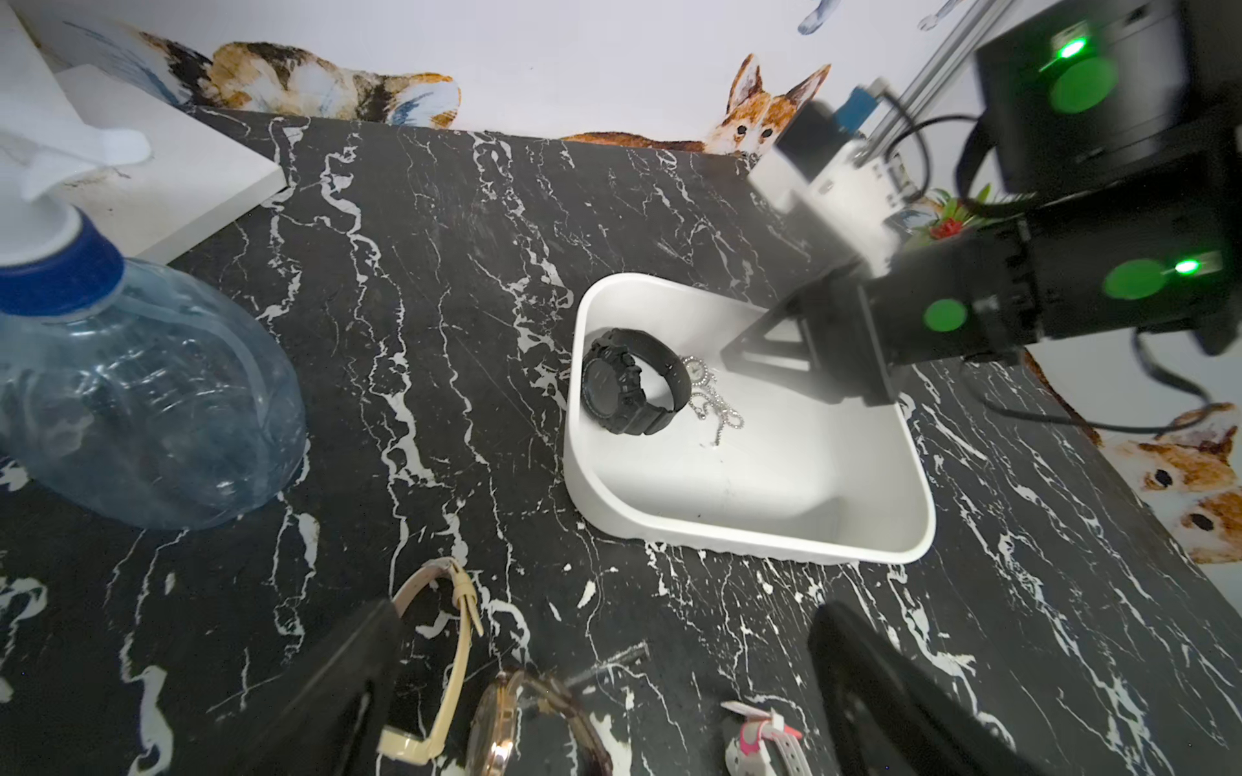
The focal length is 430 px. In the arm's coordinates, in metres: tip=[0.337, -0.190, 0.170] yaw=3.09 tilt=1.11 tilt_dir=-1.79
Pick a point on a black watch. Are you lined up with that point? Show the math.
Black watch: pixel (614, 399)
Going straight down, the gripper lands at: (512, 669)
Gap right in the image ≈ 0.042 m
Gap up in the image ≈ 0.132 m
Image right, in the arm's axes = (cos(yaw), sin(yaw)) = (cos(3.09), sin(3.09)) = (-0.999, 0.052)
Image up, in the arm's axes = (-sin(yaw), cos(yaw)) = (-0.052, -0.999)
Move = gap right × image right + gap up × image up = 0.042 × (-0.999, 0.052) + 0.132 × (-0.052, -0.999) = (-0.049, -0.130) m
New position = tip + move = (0.337, -0.190) + (-0.049, -0.130) = (0.288, -0.320) m
Distance to move = √((-0.049)² + (-0.130)²) = 0.139 m
Lined up (within 0.02 m)? 0.139 ≥ 0.02, so no
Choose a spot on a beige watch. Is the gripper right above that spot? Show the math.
Beige watch: pixel (403, 747)
Going straight down, the gripper lands at: (512, 669)
Gap right in the image ≈ -0.043 m
Gap up in the image ≈ -0.026 m
Image right, in the arm's axes = (cos(yaw), sin(yaw)) = (cos(3.09), sin(3.09)) = (-0.999, 0.052)
Image up, in the arm's axes = (-sin(yaw), cos(yaw)) = (-0.052, -0.999)
Move = gap right × image right + gap up × image up = -0.043 × (-0.999, 0.052) + (-0.026) × (-0.052, -0.999) = (0.044, 0.024) m
New position = tip + move = (0.337, -0.190) + (0.044, 0.024) = (0.381, -0.166) m
Distance to move = √(0.044² + 0.024²) = 0.050 m
Lined up (within 0.02 m)? 0.050 ≥ 0.02, so no
